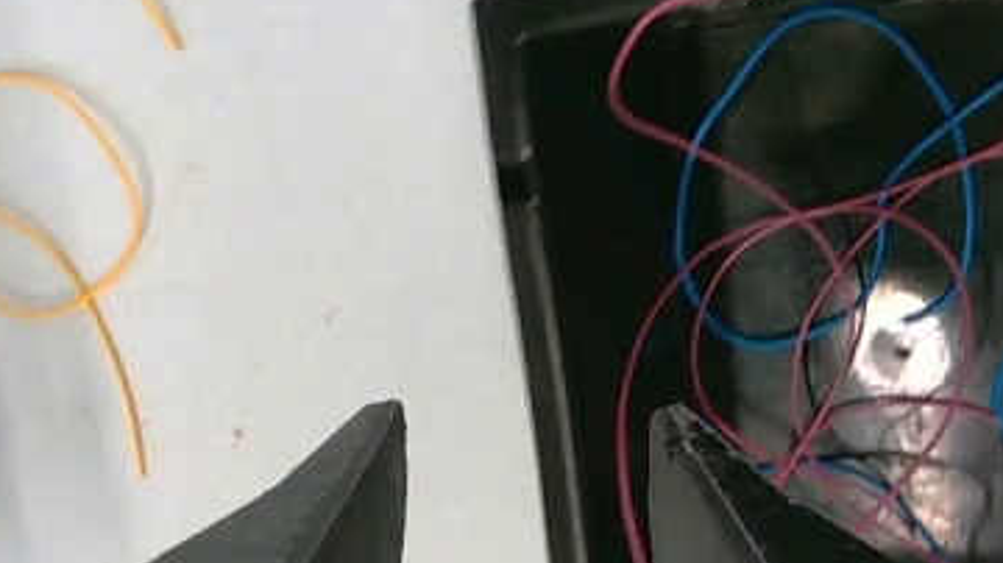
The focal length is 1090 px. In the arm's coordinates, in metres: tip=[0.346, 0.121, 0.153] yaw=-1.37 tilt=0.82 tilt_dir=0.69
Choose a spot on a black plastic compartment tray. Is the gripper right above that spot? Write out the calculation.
Black plastic compartment tray: at (834, 112)
Where the gripper would land: (774, 284)
Error right in the picture ≈ 0.013 m
Error up in the picture ≈ 0.040 m
Picture right, in the arm's axes = (cos(yaw), sin(yaw)) = (cos(-1.37), sin(-1.37)) = (0.199, -0.980)
Picture up, in the arm's axes = (-sin(yaw), cos(yaw)) = (0.980, 0.199)
Move = error right · picture right + error up · picture up = 0.013 · (0.199, -0.980) + 0.040 · (0.980, 0.199) = (0.042, -0.005) m
Target = tip + move = (0.346, 0.121) + (0.042, -0.005) = (0.388, 0.116) m
Distance to move = √(0.042² + (-0.005)²) = 0.042 m
Lined up (within 0.02 m)? 0.042 ≥ 0.02, so no
